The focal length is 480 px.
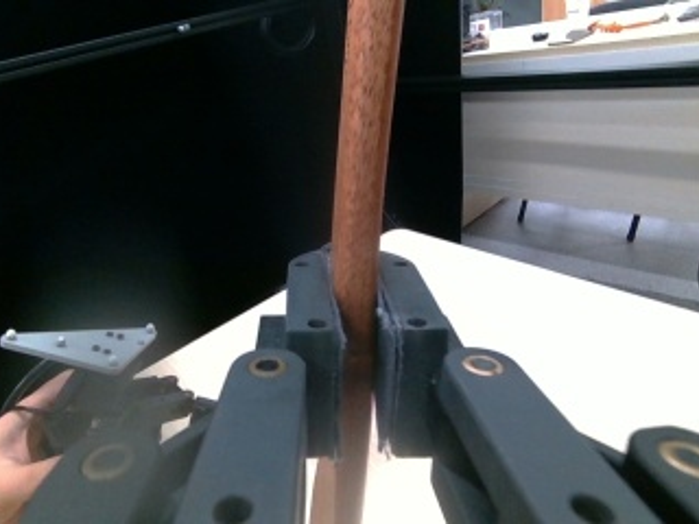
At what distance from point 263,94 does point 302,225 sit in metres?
0.46

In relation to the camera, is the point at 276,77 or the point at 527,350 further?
the point at 276,77

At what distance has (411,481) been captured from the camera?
370 millimetres

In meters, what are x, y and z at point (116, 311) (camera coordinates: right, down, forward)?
(-0.652, 0.138, 1.275)

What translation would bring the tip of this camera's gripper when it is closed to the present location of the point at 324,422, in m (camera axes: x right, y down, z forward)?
(-0.003, 0.021, -0.031)

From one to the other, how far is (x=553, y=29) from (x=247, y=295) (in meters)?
1.35

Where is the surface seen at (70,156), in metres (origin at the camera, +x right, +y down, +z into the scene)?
(-0.685, -0.261, 1.107)

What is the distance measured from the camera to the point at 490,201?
2213 mm

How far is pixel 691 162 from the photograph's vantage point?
1295 millimetres

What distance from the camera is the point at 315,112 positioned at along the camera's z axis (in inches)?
62.56

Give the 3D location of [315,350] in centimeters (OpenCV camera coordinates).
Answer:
(-0.6, 1.5, 7.8)

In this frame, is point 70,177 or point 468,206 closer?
point 70,177

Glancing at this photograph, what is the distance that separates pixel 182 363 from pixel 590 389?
43.2 cm

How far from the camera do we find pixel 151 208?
1277mm

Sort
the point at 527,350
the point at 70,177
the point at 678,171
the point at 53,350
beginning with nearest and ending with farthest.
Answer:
the point at 53,350, the point at 527,350, the point at 70,177, the point at 678,171

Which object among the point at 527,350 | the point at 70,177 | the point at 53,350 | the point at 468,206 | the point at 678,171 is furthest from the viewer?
the point at 468,206

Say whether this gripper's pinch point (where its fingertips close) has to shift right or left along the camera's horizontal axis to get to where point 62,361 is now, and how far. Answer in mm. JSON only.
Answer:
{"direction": "left", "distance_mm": 177}

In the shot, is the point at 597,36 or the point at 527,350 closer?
the point at 527,350

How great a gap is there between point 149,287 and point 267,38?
802mm

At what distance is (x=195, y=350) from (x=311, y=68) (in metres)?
1.21

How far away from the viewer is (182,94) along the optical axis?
4.147ft

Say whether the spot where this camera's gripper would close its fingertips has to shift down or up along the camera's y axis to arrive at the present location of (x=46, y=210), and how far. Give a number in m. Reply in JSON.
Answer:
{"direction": "up", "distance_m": 0.132}

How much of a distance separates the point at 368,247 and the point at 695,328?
49.3 centimetres

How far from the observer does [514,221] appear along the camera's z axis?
2.08 meters

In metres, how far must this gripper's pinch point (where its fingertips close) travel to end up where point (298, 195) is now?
1.53

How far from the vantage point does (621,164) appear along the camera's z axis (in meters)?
1.42

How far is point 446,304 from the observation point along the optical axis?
56.6 cm
